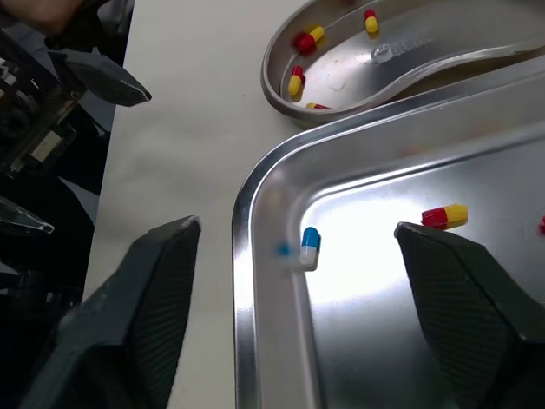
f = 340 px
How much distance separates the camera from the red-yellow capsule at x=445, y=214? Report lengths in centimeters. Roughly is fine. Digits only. 15
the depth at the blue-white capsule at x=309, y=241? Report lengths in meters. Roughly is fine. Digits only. 0.17
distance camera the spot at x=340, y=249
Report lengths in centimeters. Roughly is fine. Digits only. 17
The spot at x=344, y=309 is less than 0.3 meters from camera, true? Yes.
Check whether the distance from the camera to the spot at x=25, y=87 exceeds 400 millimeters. No.
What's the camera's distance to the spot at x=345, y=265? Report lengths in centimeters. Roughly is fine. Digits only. 17
